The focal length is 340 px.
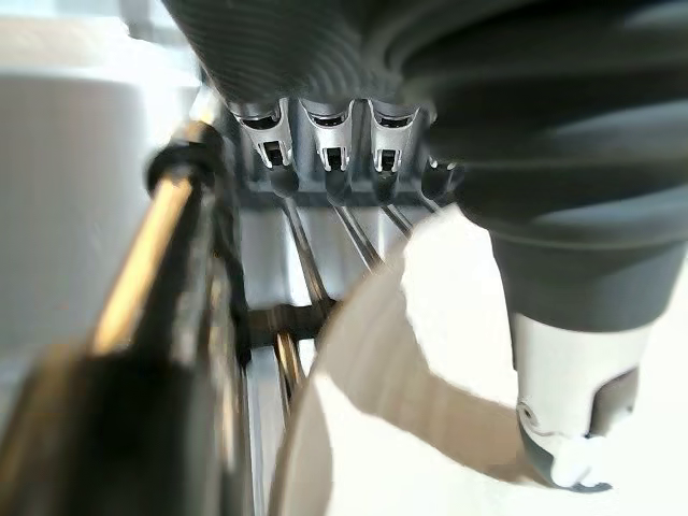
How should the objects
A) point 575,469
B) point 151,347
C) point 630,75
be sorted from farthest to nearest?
point 575,469 > point 151,347 > point 630,75

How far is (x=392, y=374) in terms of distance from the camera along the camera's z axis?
110 millimetres

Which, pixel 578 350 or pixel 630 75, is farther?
pixel 578 350

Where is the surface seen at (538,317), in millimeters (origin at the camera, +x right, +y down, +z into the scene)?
(37, 8, 66)

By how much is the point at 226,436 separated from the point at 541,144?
3.38 inches

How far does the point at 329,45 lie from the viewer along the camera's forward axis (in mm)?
66

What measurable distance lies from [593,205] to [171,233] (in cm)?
8.9

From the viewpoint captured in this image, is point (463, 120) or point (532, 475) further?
point (532, 475)

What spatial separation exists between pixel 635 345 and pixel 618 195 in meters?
0.033

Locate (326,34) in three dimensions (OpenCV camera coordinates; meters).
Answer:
(-0.005, -0.045, 0.063)

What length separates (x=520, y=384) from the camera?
8.0 centimetres

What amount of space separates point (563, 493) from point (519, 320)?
7.6 cm

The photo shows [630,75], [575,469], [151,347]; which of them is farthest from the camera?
[575,469]

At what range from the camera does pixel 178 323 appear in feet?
0.227

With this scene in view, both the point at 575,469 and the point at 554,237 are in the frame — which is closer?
the point at 554,237

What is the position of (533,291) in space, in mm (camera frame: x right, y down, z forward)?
(34, 3, 64)

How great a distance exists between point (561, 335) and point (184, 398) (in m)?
0.071

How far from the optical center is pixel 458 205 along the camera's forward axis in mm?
66

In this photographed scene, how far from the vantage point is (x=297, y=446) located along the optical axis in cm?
9.1

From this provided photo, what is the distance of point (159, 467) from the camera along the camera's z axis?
49 mm

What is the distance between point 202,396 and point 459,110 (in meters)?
0.069

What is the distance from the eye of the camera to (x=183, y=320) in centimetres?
7.0

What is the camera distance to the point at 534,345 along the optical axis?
0.070m
